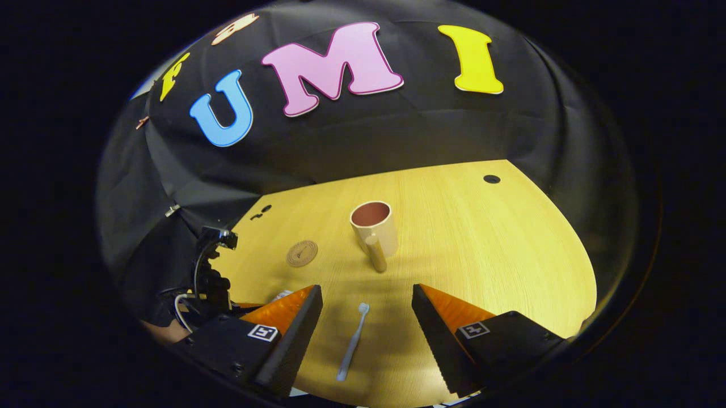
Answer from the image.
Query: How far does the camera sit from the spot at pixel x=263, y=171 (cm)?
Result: 65.5 centimetres
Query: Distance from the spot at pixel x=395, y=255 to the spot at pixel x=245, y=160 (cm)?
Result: 67.9 centimetres
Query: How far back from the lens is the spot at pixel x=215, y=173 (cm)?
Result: 60.6 centimetres
